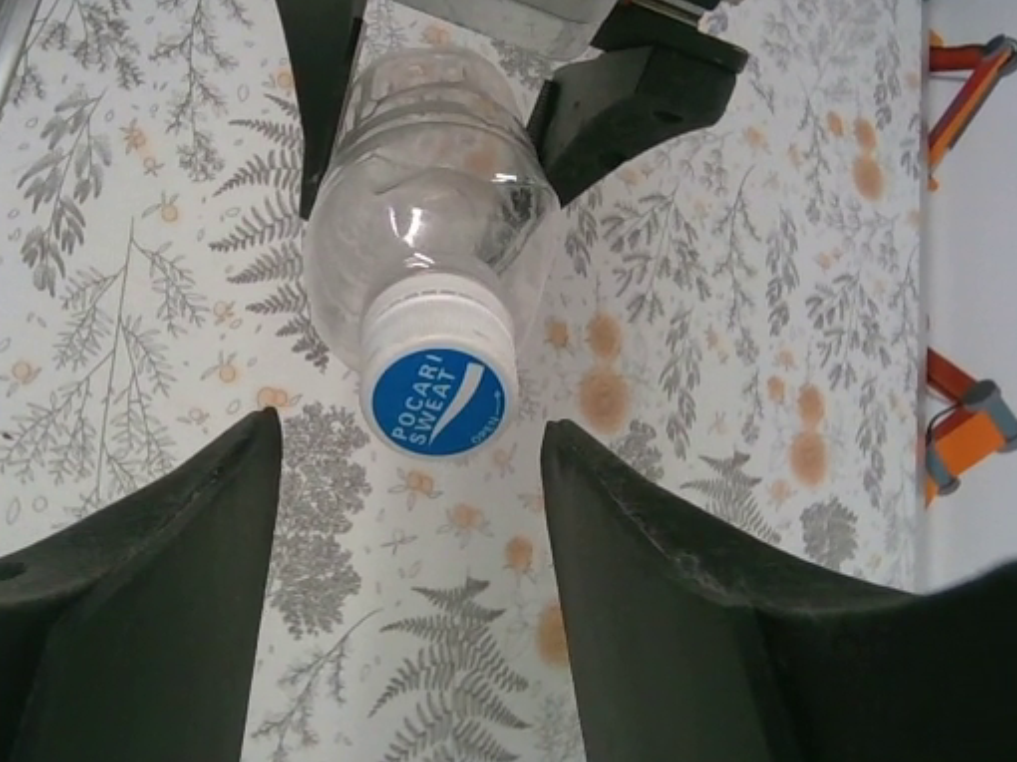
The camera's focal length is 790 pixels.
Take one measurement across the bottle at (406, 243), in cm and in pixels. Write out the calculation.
Real span: about 5.8 cm
Opposite edges: (312, 218), (545, 281)
Span in the image = sqrt((545 - 312)^2 + (281 - 218)^2) = 241 px
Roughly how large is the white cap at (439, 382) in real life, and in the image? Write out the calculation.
Real span: about 3.5 cm
Opposite edges: (439, 272), (439, 455)
Span in the image = 455 - 272 = 183 px
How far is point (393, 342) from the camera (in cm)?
13.9
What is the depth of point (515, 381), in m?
0.14
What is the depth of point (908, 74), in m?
0.73
